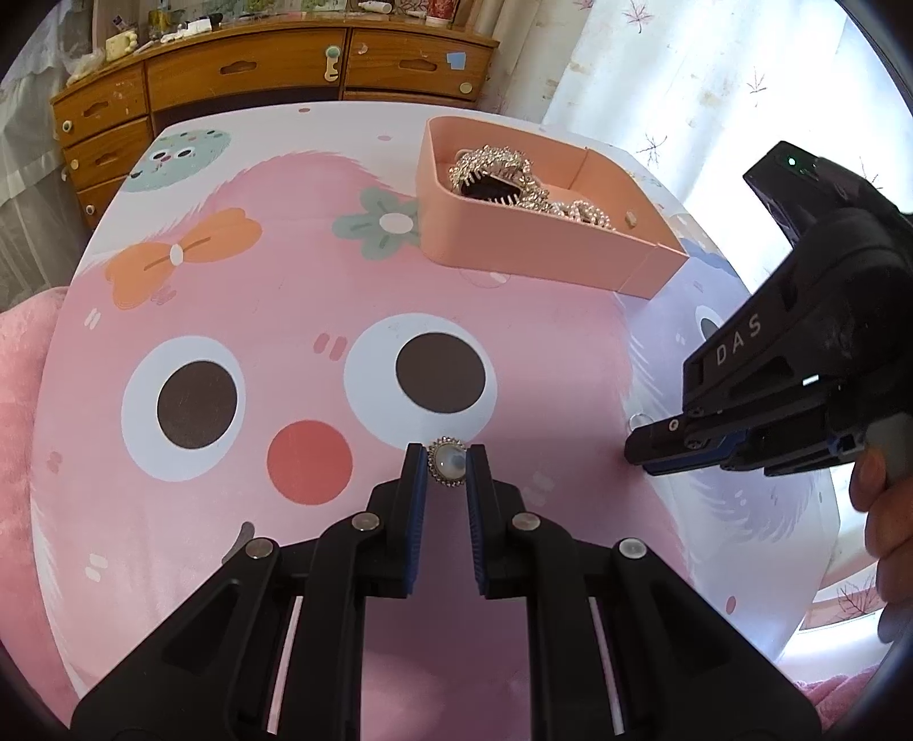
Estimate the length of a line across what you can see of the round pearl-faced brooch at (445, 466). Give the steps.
Real size: about 1.8 cm
Edge pixels: (444, 484), (447, 437)
Apparent size = sqrt((447 - 444)^2 + (484 - 437)^2) = 47 px
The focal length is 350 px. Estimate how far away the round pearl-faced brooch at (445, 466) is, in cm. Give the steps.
Distance from the camera = focal length * real size / apparent size = 350 * 1.8 / 47 = 13.4 cm
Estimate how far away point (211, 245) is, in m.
0.17
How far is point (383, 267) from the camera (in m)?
0.18
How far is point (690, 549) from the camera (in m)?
0.14
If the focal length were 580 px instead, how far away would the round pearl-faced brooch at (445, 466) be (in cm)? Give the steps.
Distance from the camera = focal length * real size / apparent size = 580 * 1.8 / 47 = 22.2 cm
